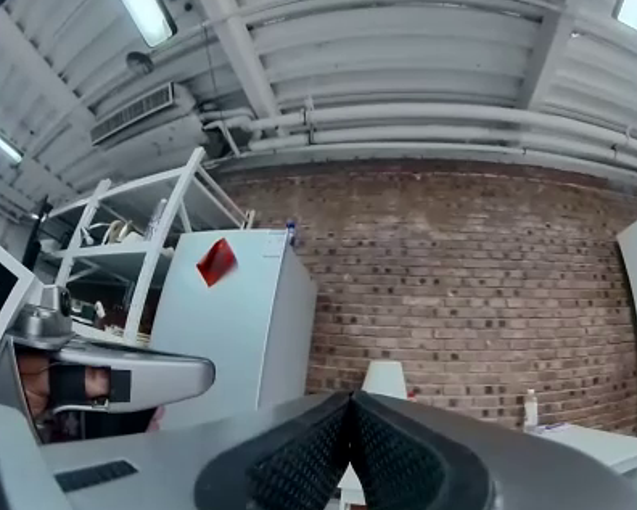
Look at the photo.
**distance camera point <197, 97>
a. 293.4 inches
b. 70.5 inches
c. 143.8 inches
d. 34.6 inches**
b

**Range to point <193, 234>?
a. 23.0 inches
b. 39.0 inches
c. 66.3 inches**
b

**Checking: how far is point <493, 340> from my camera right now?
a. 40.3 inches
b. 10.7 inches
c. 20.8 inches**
a

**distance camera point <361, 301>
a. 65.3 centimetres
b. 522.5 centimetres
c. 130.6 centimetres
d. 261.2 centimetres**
c

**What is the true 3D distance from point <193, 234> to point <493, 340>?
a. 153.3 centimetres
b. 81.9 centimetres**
a

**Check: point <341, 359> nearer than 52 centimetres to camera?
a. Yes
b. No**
b

